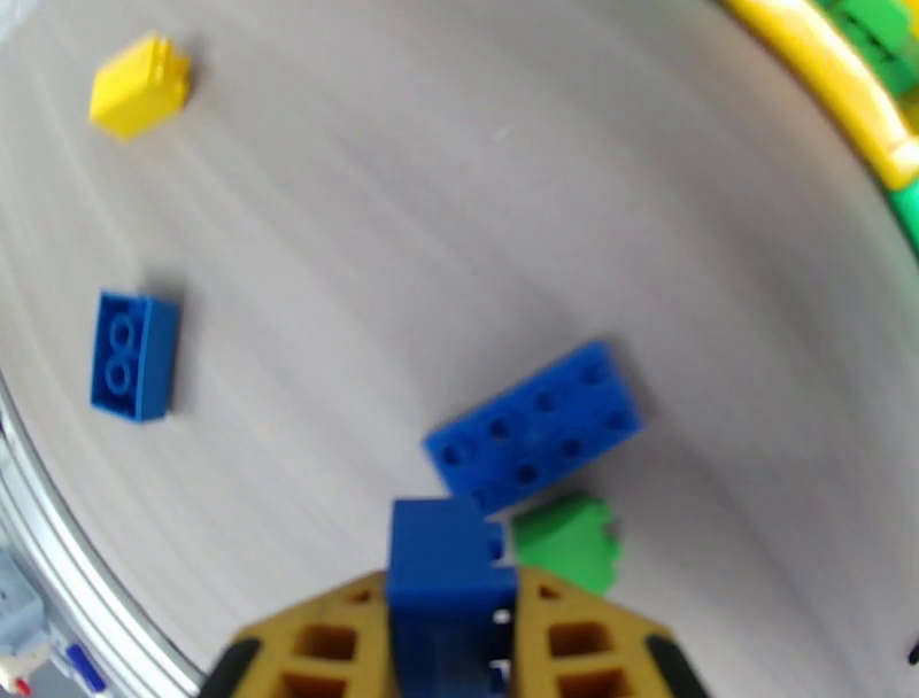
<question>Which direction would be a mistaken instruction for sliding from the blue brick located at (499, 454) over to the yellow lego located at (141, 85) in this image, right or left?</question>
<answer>right</answer>
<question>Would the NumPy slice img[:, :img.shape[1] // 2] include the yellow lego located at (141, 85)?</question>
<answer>yes</answer>
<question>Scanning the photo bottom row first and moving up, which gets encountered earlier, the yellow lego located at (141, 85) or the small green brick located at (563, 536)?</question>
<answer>the small green brick</answer>
